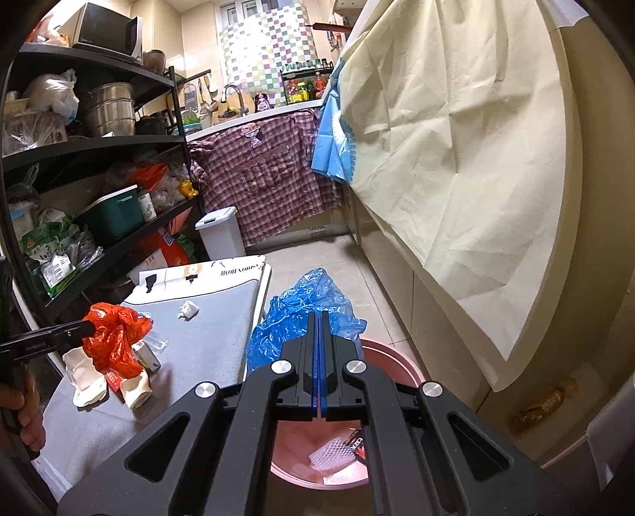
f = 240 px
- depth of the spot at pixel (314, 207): 1.35m.
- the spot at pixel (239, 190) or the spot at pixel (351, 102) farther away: The spot at pixel (239, 190).
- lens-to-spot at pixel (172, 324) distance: 0.44m.
